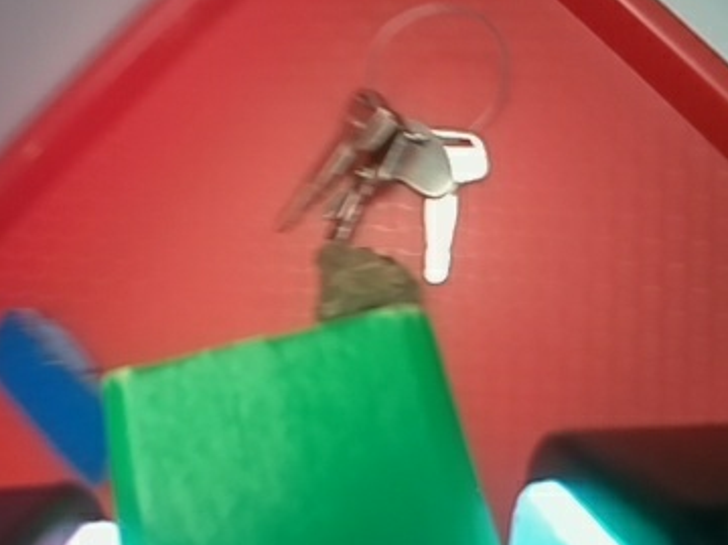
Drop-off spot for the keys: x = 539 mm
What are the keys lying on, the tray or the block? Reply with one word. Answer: Tray
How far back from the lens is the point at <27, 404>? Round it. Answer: 11 in
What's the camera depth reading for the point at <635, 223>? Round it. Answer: 10 in
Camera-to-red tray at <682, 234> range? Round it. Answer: 10 in
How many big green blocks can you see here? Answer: There is one big green block.
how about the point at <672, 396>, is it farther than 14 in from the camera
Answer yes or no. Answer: No
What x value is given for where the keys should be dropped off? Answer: 539 mm
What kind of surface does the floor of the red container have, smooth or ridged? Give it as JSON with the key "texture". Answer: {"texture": "ridged"}
